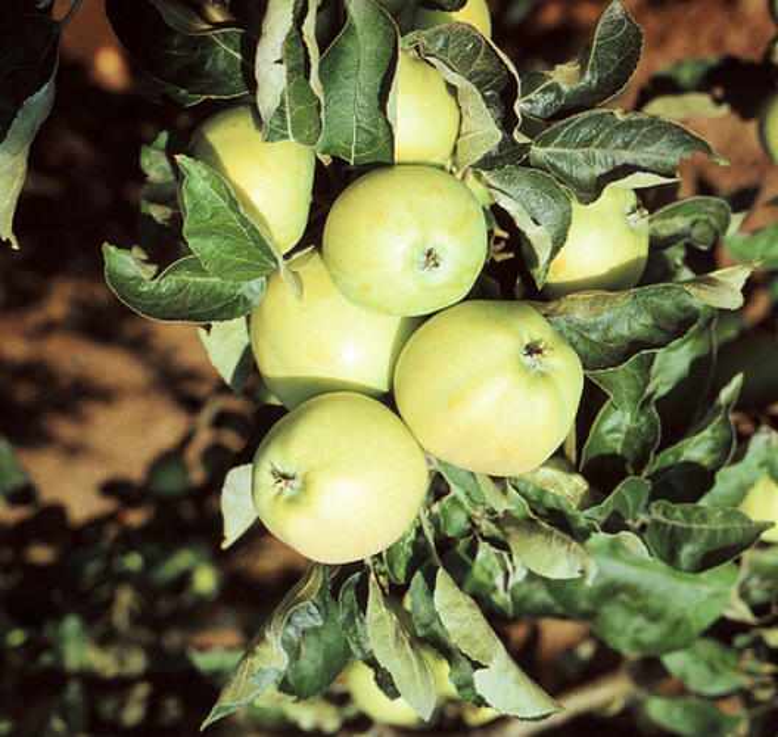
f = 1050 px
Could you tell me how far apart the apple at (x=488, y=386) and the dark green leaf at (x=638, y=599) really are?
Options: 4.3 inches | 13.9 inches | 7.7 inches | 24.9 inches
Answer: 7.7 inches
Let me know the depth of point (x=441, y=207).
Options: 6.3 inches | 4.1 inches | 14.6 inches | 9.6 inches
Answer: 14.6 inches
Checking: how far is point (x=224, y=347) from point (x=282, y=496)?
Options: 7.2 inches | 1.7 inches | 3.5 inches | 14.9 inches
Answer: 3.5 inches
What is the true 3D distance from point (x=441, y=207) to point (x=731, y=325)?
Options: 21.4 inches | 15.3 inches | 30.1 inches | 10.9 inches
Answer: 10.9 inches
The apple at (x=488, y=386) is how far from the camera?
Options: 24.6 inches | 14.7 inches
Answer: 14.7 inches
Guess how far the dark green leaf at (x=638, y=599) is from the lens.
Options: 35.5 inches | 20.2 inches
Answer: 20.2 inches
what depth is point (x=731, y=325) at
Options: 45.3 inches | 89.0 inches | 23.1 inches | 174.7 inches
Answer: 23.1 inches
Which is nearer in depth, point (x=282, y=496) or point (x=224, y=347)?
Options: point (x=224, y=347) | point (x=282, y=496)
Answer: point (x=282, y=496)
